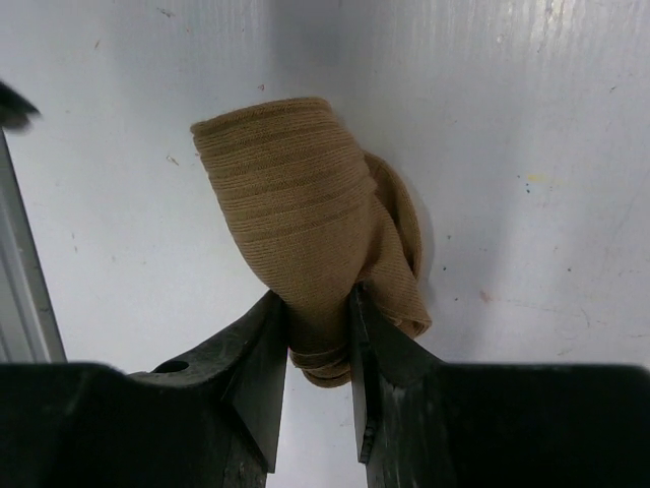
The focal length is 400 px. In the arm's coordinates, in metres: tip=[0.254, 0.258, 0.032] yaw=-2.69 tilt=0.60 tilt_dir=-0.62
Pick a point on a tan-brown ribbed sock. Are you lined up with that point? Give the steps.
Tan-brown ribbed sock: pixel (319, 212)
Spot straight below the gripper: (319, 291)
Gap right in the picture ≈ 0.009 m
Gap up in the picture ≈ 0.037 m
Picture right, in the arm's axes = (cos(yaw), sin(yaw)) = (cos(-2.69), sin(-2.69)) = (-0.900, -0.436)
Picture up, in the arm's axes = (-sin(yaw), cos(yaw)) = (0.436, -0.900)
Move = gap right · picture right + gap up · picture up = 0.009 · (-0.900, -0.436) + 0.037 · (0.436, -0.900) = (0.008, -0.037) m
Target = tip + move = (0.254, 0.258) + (0.008, -0.037) = (0.262, 0.221) m
Distance to move = √(0.008² + (-0.037)²) = 0.038 m
Lined up (within 0.02 m)? 0.038 ≥ 0.02, so no
